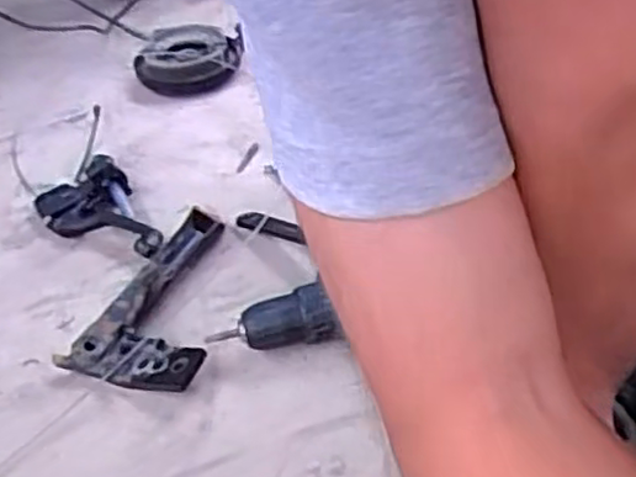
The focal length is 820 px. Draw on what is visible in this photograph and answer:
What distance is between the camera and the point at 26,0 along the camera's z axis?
4.232ft

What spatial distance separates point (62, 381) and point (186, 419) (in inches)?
4.47

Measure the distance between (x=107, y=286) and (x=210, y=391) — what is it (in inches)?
6.18

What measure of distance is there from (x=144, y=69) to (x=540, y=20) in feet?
2.792

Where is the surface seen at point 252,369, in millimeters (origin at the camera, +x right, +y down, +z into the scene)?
(-50, 99, 631)

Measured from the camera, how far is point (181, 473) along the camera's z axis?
1.852ft

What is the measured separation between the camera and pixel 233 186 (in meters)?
0.832

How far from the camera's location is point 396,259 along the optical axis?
0.222 m

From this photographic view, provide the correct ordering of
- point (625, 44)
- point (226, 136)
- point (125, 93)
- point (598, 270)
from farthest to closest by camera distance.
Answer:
point (125, 93)
point (226, 136)
point (598, 270)
point (625, 44)

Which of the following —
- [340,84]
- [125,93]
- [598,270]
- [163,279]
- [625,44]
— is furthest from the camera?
[125,93]

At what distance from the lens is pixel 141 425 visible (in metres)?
0.600

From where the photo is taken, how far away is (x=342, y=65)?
0.214m

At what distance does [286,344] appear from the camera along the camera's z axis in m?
0.611

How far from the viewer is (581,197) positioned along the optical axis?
23.4 cm

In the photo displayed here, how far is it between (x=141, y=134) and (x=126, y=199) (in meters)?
0.149

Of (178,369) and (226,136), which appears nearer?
(178,369)

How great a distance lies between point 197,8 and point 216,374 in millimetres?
717

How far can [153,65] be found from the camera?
38.93 inches

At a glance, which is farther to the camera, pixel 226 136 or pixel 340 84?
pixel 226 136

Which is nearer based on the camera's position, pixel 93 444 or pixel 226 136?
pixel 93 444

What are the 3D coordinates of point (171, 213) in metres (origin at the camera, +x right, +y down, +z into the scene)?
(-0.139, -0.024, 0.797)

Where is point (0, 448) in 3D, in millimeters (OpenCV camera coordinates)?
(-222, 147, 594)

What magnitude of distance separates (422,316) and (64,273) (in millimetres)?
584
